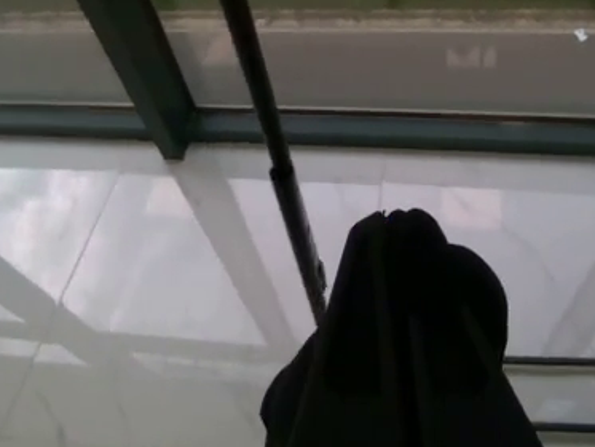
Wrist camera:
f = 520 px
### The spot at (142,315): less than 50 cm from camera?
no

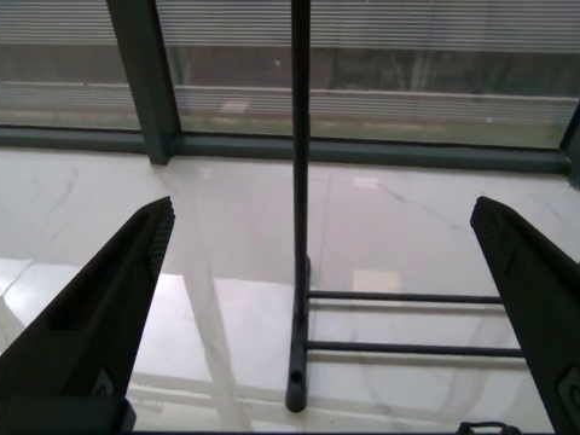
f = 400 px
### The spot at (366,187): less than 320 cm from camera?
yes

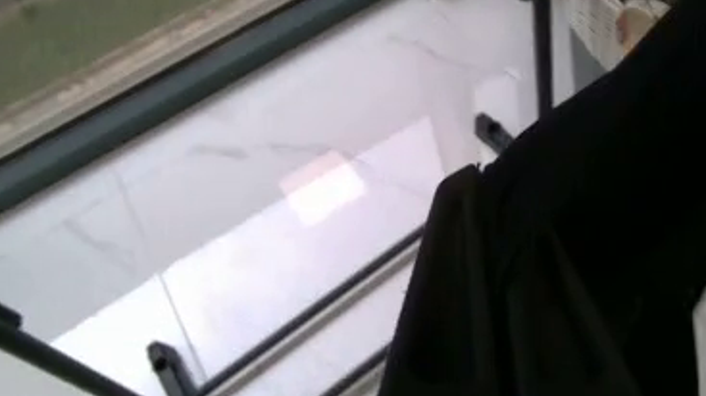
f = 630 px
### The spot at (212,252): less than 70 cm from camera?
no

